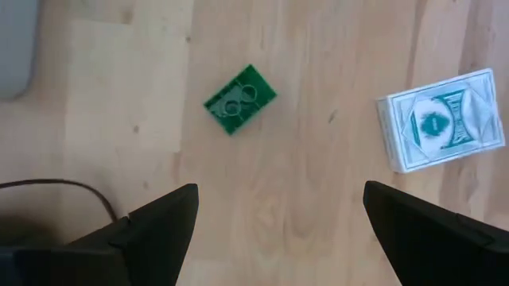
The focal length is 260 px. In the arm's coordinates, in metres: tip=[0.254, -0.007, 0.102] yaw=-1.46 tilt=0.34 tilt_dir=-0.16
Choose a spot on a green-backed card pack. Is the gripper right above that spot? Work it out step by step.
Green-backed card pack: pixel (441, 119)
Spot straight below the gripper: (257, 165)
Gap right in the image ≈ 0.148 m
Gap up in the image ≈ 0.037 m
Image right, in the arm's axes = (cos(yaw), sin(yaw)) = (cos(-1.46), sin(-1.46)) = (0.111, -0.994)
Image up, in the arm's axes = (-sin(yaw), cos(yaw)) = (0.994, 0.111)
Move = gap right × image right + gap up × image up = 0.148 × (0.111, -0.994) + 0.037 × (0.994, 0.111) = (0.053, -0.143) m
Goal = tip + move = (0.254, -0.007) + (0.053, -0.143) = (0.307, -0.150) m
Distance to move = √(0.053² + (-0.143)²) = 0.153 m
Lined up (within 0.02 m)? 0.153 ≥ 0.02, so no
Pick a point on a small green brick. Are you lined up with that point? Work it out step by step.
Small green brick: pixel (241, 100)
Spot straight below the gripper: (257, 165)
Gap right in the image ≈ -0.013 m
Gap up in the image ≈ 0.051 m
Image right, in the arm's axes = (cos(yaw), sin(yaw)) = (cos(-1.46), sin(-1.46)) = (0.111, -0.994)
Image up, in the arm's axes = (-sin(yaw), cos(yaw)) = (0.994, 0.111)
Move = gap right × image right + gap up × image up = -0.013 × (0.111, -0.994) + 0.051 × (0.994, 0.111) = (0.049, 0.019) m
Goal = tip + move = (0.254, -0.007) + (0.049, 0.019) = (0.303, 0.012) m
Distance to move = √(0.049² + 0.019²) = 0.053 m
Lined up (within 0.02 m)? 0.053 ≥ 0.02, so no
